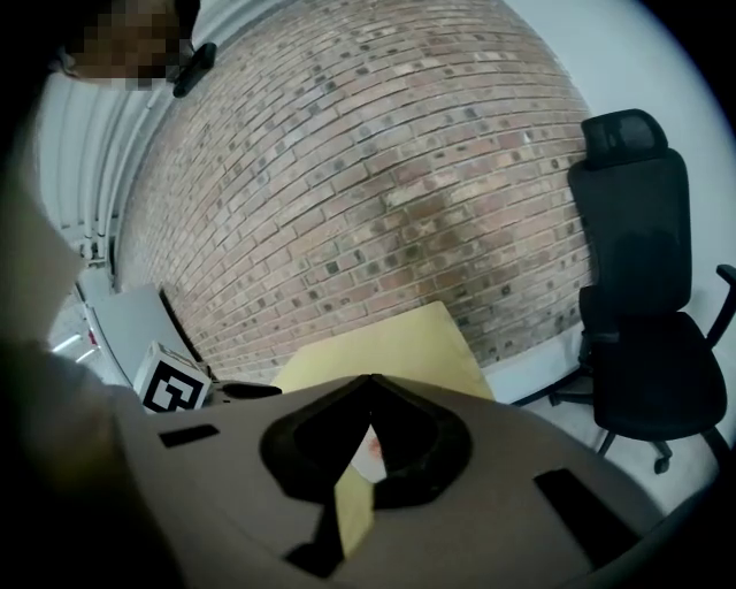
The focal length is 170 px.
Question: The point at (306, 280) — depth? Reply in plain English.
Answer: Close to 617 mm.

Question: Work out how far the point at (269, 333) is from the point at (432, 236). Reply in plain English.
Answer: Close to 795 mm.

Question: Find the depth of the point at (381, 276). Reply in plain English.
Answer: Roughly 574 mm from the viewpoint.

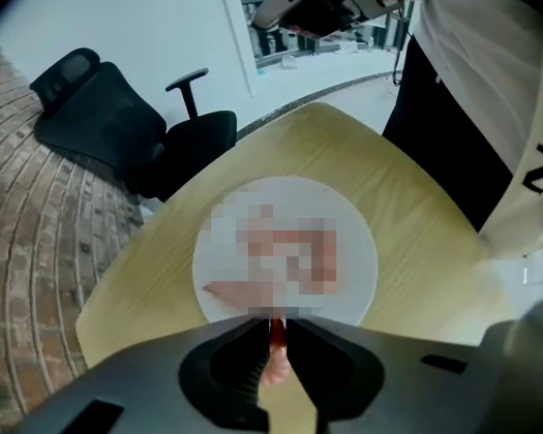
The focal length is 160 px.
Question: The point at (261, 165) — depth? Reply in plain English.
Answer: Close to 174 mm.

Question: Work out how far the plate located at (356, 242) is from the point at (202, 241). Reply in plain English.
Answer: Close to 134 mm.

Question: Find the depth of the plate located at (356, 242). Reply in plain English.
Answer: Roughly 117 mm from the viewpoint.

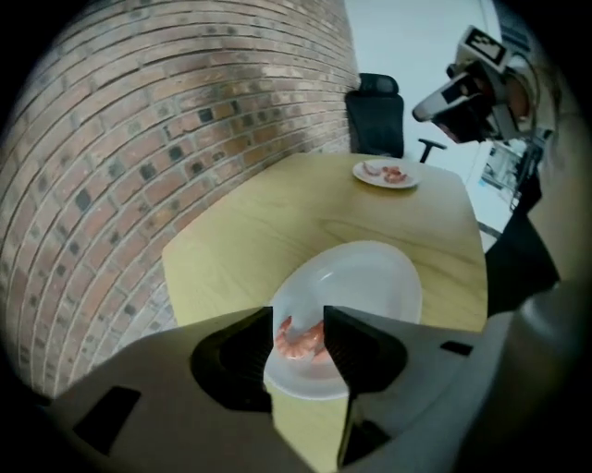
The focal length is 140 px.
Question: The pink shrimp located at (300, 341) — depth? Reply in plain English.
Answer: Close to 112 mm.

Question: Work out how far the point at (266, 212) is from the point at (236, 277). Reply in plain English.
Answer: Close to 147 mm.

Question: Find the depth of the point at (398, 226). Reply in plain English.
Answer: Roughly 178 mm from the viewpoint.

